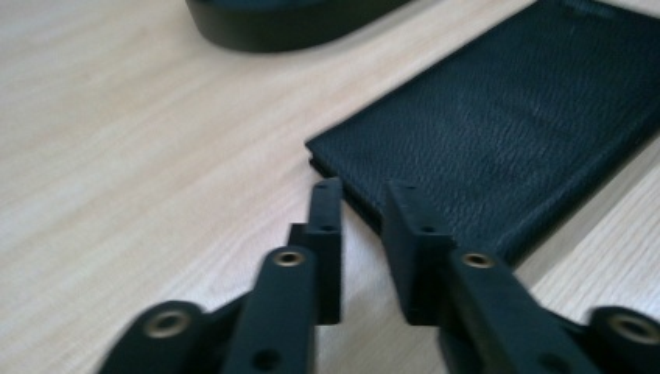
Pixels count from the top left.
### How far is it from the wallet seen at (498, 133) over to pixel (402, 105)? In centimeters, please. Roughly is fine.
About 5 centimetres.

### What's the spatial distance between pixel (55, 56) and pixel (461, 276)? In centimeters, please. Roughly is fine.
About 31 centimetres.

### From this vantage point, how far off is pixel (184, 284)? In centimeters, please. Roughly is fine.
About 13 centimetres.

